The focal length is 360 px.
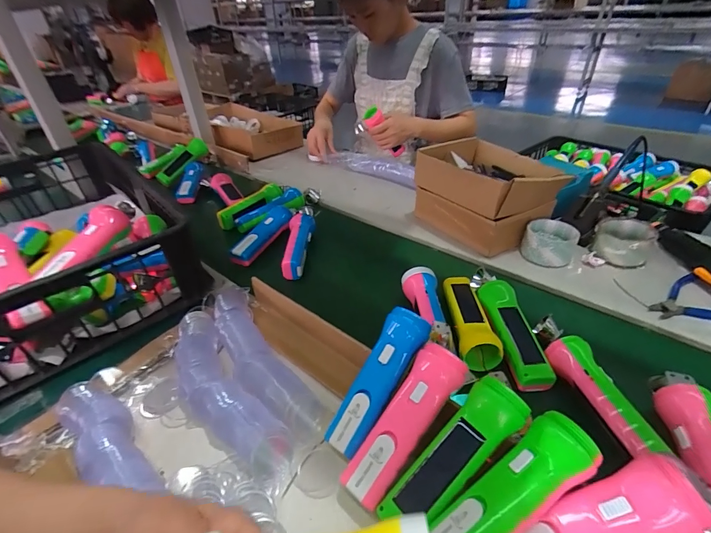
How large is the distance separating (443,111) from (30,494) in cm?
115.5

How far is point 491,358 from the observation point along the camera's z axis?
0.46 meters

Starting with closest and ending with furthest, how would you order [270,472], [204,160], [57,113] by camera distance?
[270,472]
[57,113]
[204,160]

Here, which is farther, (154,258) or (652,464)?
(154,258)

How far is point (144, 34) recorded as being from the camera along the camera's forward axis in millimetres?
1938

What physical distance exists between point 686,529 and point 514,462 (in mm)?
109

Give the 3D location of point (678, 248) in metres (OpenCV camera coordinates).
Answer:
(0.564, -0.031, 0.632)

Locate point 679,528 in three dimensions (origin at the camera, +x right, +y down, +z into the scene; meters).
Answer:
(0.222, 0.179, 0.248)

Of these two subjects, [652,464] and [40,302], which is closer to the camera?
[652,464]

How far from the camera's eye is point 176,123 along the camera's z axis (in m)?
1.36

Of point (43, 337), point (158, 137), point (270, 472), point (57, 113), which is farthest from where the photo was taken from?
point (158, 137)

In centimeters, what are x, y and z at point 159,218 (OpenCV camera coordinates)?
(-35.0, -8.6, 64.6)

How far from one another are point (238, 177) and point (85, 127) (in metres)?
0.96

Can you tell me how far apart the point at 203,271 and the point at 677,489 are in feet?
2.10

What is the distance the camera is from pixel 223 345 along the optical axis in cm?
49.7

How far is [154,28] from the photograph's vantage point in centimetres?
187.0

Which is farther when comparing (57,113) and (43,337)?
(57,113)

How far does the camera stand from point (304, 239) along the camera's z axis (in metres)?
0.66

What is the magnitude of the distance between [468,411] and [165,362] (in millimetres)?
380

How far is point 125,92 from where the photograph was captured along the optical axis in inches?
83.15

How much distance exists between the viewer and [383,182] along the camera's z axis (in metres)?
0.97

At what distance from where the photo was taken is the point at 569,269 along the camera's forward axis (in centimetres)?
62.3

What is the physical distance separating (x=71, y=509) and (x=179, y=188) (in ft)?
2.59
